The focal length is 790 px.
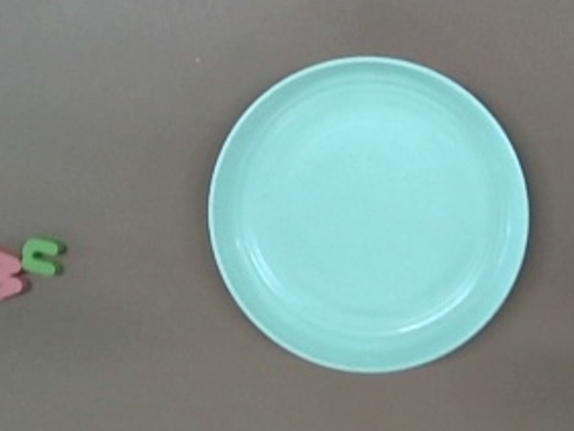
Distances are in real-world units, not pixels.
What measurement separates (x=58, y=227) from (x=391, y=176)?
0.753ft

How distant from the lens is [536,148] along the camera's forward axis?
483 millimetres

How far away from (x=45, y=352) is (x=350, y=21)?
31.0cm

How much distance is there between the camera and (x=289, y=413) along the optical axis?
1.803 feet

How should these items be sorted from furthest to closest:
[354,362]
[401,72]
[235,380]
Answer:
[235,380], [354,362], [401,72]

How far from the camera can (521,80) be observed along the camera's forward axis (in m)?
0.48

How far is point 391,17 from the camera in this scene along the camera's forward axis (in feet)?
1.60

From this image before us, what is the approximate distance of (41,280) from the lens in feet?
1.86

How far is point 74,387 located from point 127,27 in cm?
25.1

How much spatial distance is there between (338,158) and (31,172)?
0.685 feet

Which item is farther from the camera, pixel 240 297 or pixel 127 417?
pixel 127 417

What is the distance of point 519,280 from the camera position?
0.50 m

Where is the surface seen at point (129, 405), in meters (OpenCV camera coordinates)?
(-0.107, 0.132, 0.573)

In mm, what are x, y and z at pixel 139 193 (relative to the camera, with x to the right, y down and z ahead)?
(-96, -15, 543)

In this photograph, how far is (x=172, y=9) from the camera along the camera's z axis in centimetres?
51.5

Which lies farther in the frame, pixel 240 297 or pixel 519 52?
pixel 240 297

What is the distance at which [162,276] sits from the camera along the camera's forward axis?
550mm

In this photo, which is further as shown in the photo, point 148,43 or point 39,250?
point 39,250

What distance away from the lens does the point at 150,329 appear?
1.835 feet

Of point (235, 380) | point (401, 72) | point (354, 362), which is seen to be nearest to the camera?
point (401, 72)

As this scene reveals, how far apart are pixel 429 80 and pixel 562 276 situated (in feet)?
0.51

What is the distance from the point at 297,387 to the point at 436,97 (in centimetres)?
21.8

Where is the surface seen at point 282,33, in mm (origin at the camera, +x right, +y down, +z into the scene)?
(-2, -116, 503)
